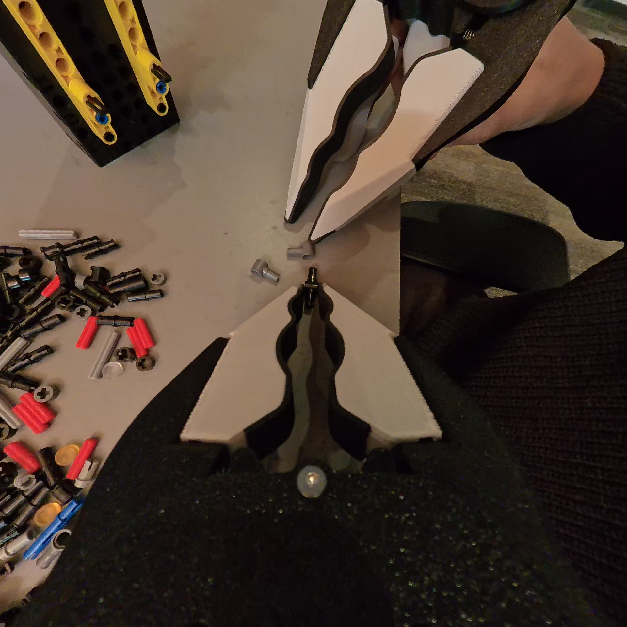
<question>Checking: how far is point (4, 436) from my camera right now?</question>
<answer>Around 113 mm.</answer>
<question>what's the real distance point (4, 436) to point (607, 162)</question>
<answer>Around 384 mm.</answer>
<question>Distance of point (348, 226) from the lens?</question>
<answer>Around 172 mm.</answer>
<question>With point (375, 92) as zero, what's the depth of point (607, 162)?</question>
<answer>Around 50 mm.</answer>
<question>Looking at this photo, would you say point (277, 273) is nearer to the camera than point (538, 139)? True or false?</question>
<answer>True.</answer>
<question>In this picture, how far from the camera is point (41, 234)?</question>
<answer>Around 132 mm.</answer>
